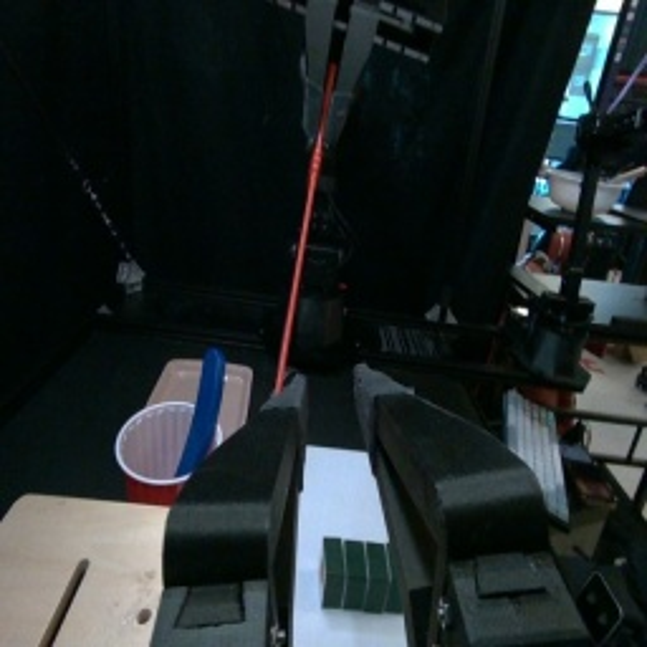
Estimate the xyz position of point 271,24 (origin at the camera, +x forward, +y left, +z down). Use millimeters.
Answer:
(820, 111, -488)

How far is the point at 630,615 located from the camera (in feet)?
1.29

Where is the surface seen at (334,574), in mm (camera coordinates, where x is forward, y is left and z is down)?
(391, -11, 185)

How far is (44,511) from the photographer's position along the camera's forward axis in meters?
0.30

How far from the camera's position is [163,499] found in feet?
1.14

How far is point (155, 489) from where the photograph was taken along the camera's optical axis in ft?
1.12

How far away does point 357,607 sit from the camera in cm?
40.8

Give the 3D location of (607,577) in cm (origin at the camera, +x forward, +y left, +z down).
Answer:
(42.8, -31.5, 20.5)

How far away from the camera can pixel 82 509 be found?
30.3 centimetres

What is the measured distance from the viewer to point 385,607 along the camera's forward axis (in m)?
0.41

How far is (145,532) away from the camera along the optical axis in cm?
29.4

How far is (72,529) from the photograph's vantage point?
28.8 cm
